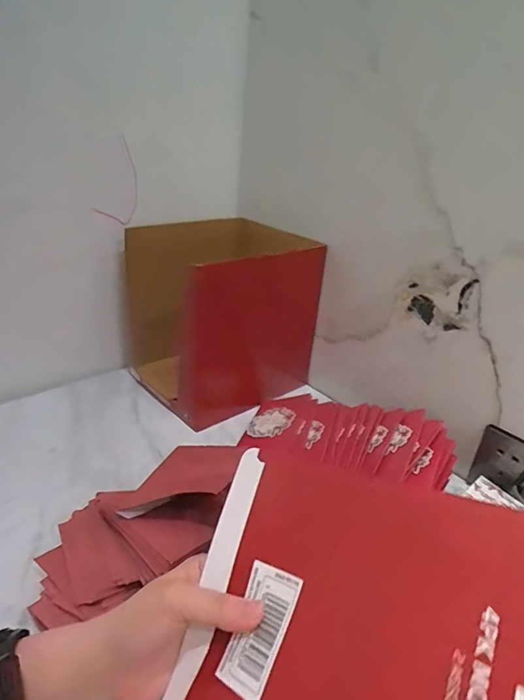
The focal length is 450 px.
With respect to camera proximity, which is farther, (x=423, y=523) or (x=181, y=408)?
(x=181, y=408)

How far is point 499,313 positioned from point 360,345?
0.205m

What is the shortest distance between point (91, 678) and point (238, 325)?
0.455 meters

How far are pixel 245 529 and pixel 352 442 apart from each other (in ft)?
0.904

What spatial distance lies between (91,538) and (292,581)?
20.6 cm

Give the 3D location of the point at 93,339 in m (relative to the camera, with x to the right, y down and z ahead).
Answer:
(-0.243, -0.015, 0.649)

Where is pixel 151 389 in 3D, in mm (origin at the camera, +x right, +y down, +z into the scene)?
(-176, 63, 715)

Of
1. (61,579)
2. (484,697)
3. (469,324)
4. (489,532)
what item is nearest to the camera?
(484,697)

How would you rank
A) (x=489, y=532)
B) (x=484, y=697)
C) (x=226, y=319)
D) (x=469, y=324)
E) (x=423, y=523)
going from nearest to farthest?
(x=484, y=697) < (x=489, y=532) < (x=423, y=523) < (x=469, y=324) < (x=226, y=319)

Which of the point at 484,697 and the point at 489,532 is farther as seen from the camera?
the point at 489,532

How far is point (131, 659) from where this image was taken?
0.950 feet

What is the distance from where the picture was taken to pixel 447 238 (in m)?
0.536

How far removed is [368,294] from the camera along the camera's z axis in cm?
63.2

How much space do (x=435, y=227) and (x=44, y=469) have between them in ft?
1.800

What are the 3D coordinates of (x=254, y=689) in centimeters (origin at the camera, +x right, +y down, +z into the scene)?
(-0.4, 19.6, 26.0)

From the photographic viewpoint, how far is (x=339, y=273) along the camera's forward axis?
657 mm

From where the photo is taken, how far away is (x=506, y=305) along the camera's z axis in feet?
1.641

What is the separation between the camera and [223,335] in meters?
0.657

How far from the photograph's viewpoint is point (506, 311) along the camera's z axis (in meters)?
0.501

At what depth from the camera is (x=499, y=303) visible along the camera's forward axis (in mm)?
506

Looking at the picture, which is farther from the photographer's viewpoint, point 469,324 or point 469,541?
point 469,324

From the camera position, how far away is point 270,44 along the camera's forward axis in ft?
2.411

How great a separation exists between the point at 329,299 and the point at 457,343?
0.641 feet
